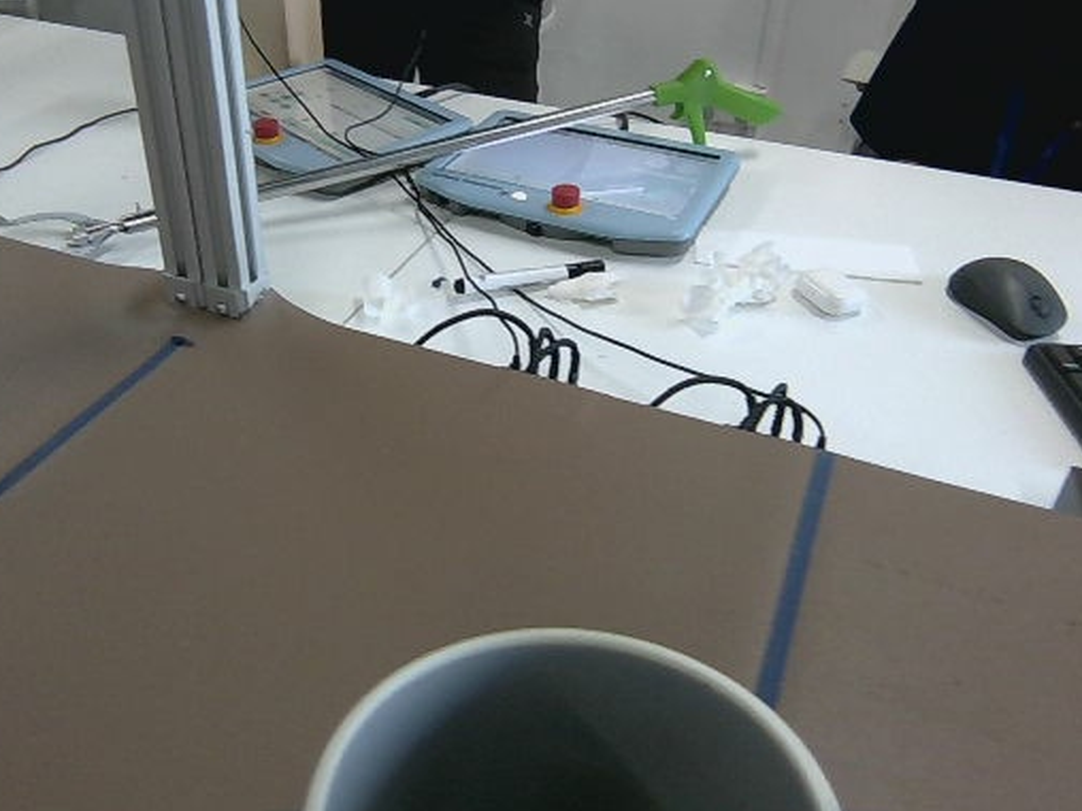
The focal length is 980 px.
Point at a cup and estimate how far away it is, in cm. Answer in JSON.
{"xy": [533, 729], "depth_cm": 16.7}
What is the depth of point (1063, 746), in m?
0.407
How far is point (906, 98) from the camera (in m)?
1.413
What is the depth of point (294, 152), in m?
1.065
